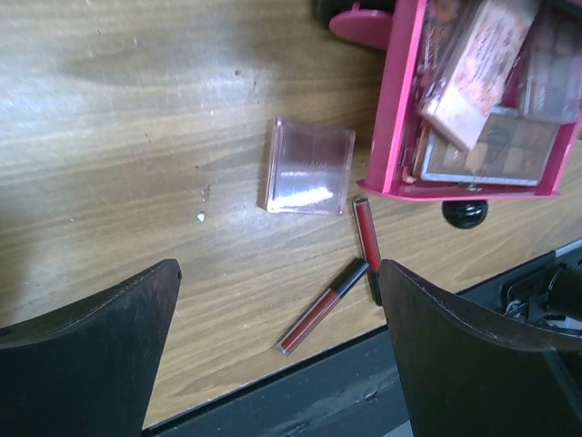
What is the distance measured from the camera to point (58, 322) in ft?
0.269

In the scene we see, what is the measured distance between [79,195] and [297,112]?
15.6cm

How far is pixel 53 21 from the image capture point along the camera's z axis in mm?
191

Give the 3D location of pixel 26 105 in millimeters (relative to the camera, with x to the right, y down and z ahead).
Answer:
(-146, -65, 193)

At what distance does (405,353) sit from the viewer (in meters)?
0.116

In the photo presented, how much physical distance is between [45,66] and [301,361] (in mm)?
284

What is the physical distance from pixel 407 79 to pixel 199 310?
20.5 centimetres

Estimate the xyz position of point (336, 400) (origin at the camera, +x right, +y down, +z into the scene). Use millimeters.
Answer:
(42, 171, 342)

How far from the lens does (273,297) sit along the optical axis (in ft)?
0.946

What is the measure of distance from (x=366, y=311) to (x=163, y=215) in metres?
0.206

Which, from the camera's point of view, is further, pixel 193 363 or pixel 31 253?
pixel 193 363

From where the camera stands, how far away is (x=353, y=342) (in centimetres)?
34.1

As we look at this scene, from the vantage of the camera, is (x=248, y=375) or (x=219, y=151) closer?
(x=219, y=151)

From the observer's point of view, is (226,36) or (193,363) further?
(193,363)

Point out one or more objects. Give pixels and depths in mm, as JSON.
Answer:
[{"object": "worktop", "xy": [136, 109], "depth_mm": 218}, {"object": "square blush case", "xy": [309, 166], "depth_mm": 273}]

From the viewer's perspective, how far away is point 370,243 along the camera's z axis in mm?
309

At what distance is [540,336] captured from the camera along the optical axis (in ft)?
0.227

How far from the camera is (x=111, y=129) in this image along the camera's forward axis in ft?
0.700
